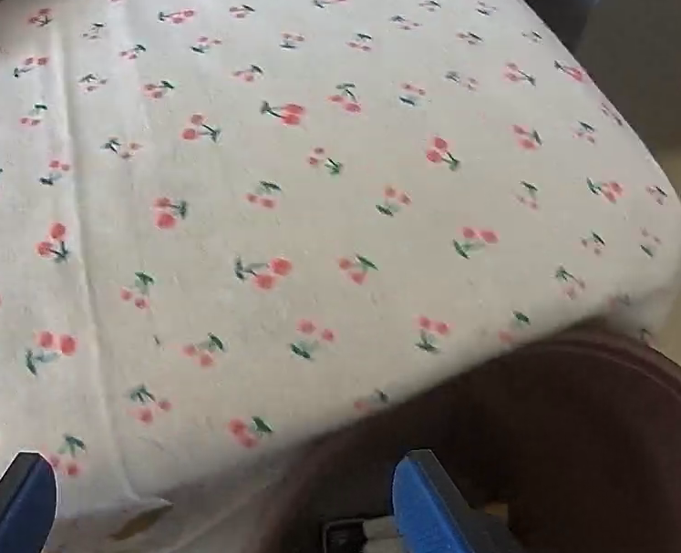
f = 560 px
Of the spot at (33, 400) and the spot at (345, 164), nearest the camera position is the spot at (33, 400).
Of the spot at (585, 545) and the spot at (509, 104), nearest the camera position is the spot at (509, 104).
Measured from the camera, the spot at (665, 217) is 225 mm away.
